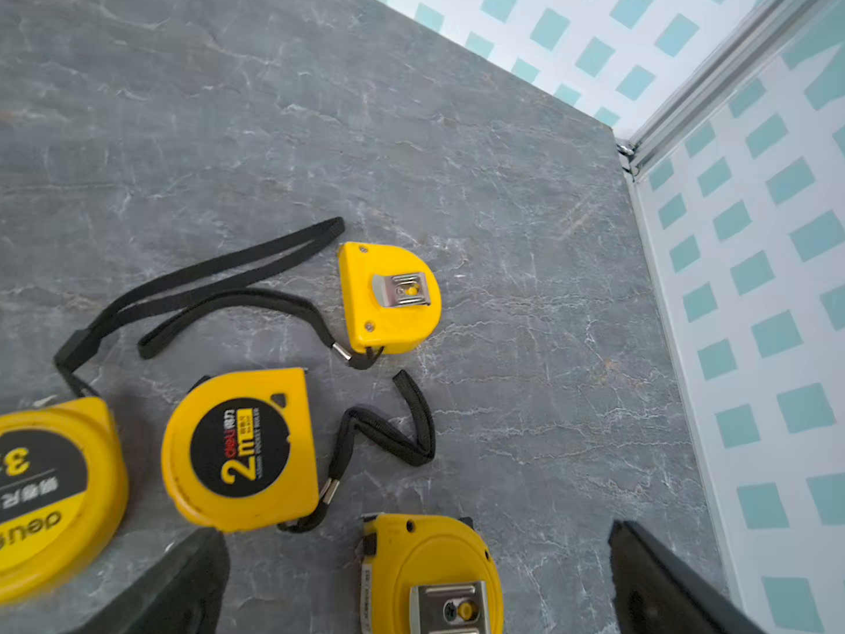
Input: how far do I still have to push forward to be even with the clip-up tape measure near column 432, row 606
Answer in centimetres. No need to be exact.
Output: 3 cm
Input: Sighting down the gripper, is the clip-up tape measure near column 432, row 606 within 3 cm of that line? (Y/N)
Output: N
